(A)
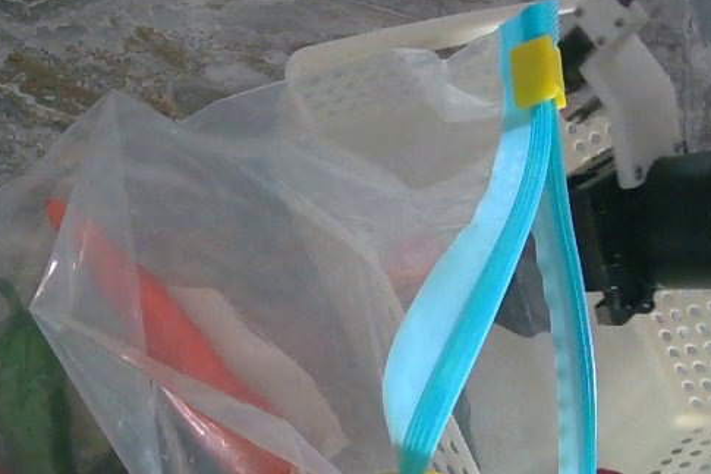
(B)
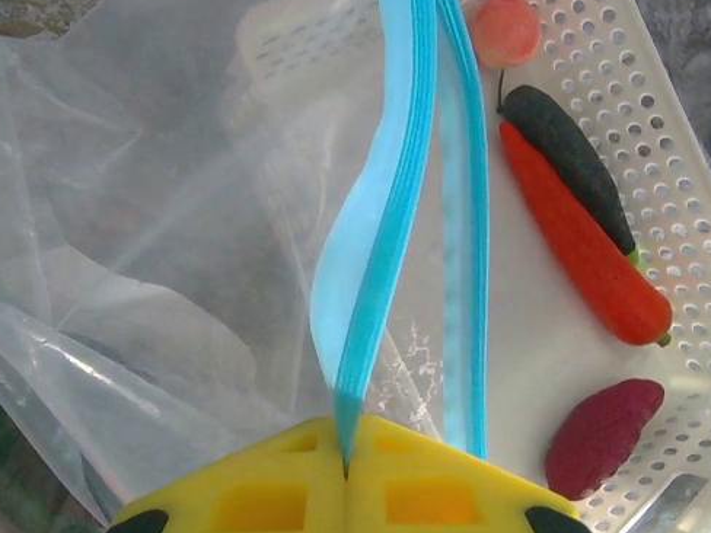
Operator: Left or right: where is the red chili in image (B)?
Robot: Right.
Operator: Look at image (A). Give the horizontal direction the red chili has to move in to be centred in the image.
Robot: Right.
